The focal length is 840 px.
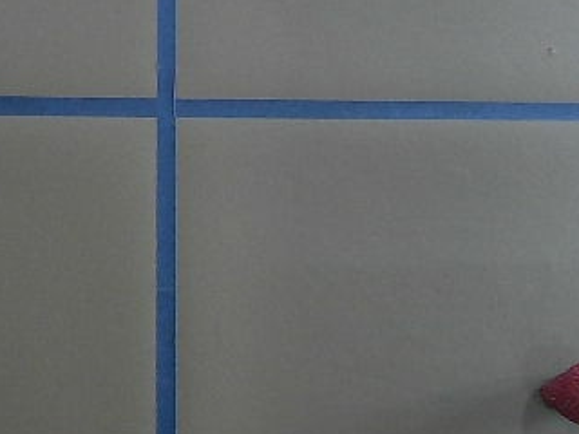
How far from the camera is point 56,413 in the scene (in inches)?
16.51

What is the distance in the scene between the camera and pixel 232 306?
0.431m

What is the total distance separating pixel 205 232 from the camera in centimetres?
43.2

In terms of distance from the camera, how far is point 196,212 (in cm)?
43.3

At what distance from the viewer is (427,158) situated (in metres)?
0.446

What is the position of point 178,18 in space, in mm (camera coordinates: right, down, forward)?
(-58, -103, 438)

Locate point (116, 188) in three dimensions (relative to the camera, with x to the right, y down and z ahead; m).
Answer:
(-0.088, -0.014, 0.429)

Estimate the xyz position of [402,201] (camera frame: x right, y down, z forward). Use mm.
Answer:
(59, -8, 444)

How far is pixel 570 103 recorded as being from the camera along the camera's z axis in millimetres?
456

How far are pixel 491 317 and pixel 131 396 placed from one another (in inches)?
7.52

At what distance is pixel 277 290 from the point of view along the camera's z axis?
0.434m

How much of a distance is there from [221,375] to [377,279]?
94 millimetres

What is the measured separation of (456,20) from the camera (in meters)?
0.453

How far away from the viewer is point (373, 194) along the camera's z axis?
44.2cm

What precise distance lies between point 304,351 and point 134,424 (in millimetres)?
93

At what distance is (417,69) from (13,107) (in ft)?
0.691

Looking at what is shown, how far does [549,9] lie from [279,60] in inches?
5.90
